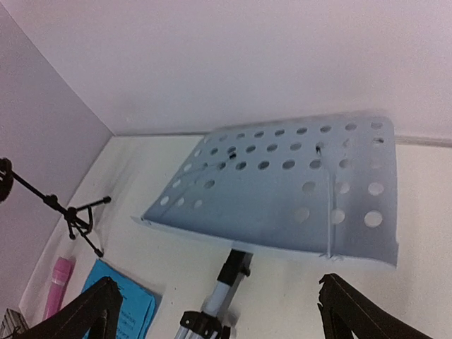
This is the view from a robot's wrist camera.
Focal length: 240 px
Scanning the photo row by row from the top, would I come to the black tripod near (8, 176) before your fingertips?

Yes

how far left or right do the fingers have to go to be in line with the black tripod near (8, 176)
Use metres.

Left 0.353 metres

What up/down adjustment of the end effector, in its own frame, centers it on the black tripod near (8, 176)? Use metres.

Down 0.054 metres

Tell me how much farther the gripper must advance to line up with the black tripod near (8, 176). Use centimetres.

Approx. 20.7 centimetres

